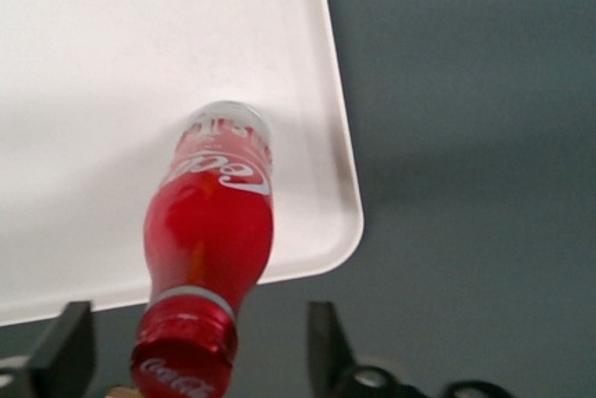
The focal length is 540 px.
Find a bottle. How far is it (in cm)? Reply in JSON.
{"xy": [209, 212], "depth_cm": 18.6}
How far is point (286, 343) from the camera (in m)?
0.348
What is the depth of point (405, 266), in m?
0.327
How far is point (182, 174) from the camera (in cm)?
21.1
